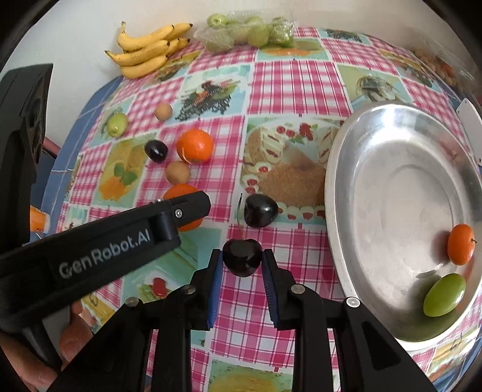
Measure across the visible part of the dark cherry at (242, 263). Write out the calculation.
Actual size ≈ 2.6 cm
Edges: (242, 239), (242, 277)
Size in pixels = 277 - 239 = 38 px
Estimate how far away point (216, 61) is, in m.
0.243
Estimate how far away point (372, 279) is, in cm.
11.2
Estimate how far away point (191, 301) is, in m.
0.070
